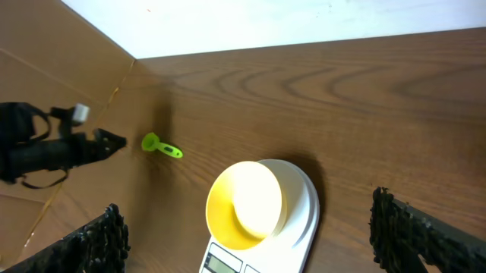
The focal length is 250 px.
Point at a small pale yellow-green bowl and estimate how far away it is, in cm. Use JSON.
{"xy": [245, 192], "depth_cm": 37.4}
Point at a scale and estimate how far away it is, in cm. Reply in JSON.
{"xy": [279, 255], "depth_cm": 32.5}
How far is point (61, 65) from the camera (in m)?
0.788
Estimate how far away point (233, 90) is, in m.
0.567
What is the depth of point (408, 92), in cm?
35.6
